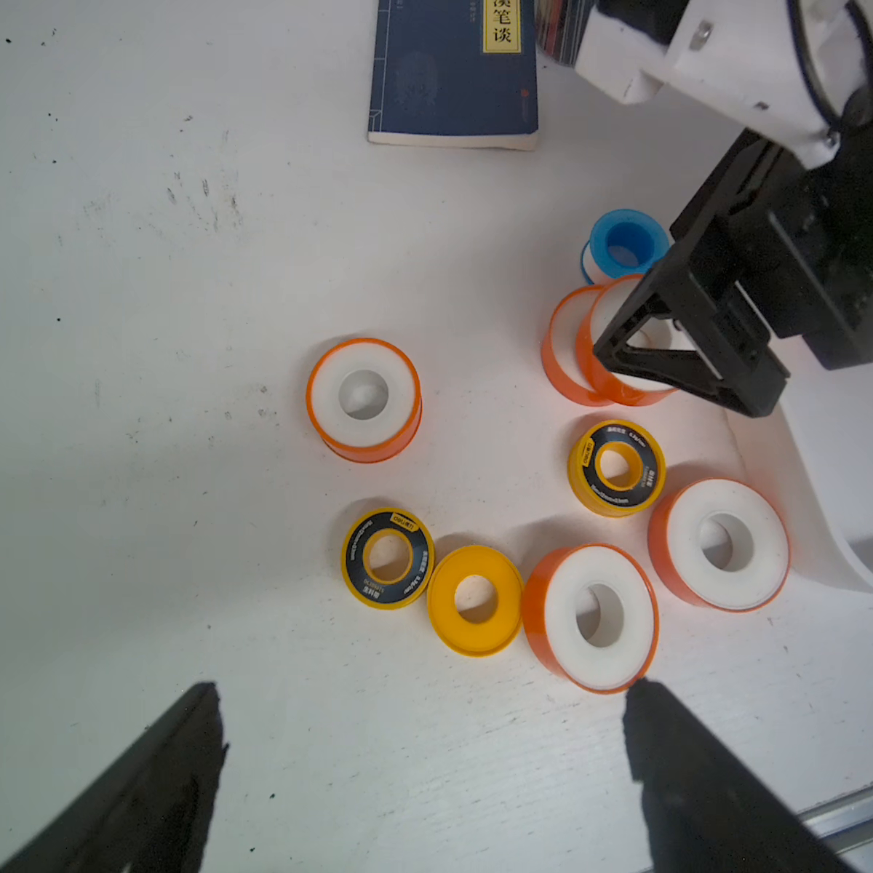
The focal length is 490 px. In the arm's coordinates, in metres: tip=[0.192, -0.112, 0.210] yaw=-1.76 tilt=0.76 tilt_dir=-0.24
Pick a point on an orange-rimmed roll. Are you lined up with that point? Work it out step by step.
Orange-rimmed roll: at (363, 383)
Spot straight below the gripper: (428, 628)
Gap right in the image ≈ -0.042 m
Gap up in the image ≈ 0.138 m
Image right, in the arm's axes = (cos(yaw), sin(yaw)) = (cos(-1.76), sin(-1.76)) = (-0.188, -0.982)
Image up, in the arm's axes = (-sin(yaw), cos(yaw)) = (0.982, -0.188)
Move = gap right * image right + gap up * image up = -0.042 * (-0.188, -0.982) + 0.138 * (0.982, -0.188) = (0.143, 0.015) m
New position = tip + move = (0.192, -0.112) + (0.143, 0.015) = (0.335, -0.097) m
Distance to move = sqrt(0.143^2 + 0.015^2) = 0.144 m
Lined up (within 0.02 m)? 0.144 >= 0.02, so no
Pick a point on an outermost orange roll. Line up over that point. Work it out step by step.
Outermost orange roll: at (717, 535)
Spot straight below the gripper: (428, 628)
Gap right in the image ≈ 0.181 m
Gap up in the image ≈ 0.049 m
Image right, in the arm's axes = (cos(yaw), sin(yaw)) = (cos(-1.76), sin(-1.76)) = (-0.188, -0.982)
Image up, in the arm's axes = (-sin(yaw), cos(yaw)) = (0.982, -0.188)
Move = gap right * image right + gap up * image up = 0.181 * (-0.188, -0.982) + 0.049 * (0.982, -0.188) = (0.014, -0.187) m
New position = tip + move = (0.192, -0.112) + (0.014, -0.187) = (0.206, -0.299) m
Distance to move = sqrt(0.014^2 + (-0.187)^2) = 0.188 m
Already lined up (within 0.02 m)? 0.188 >= 0.02, so no
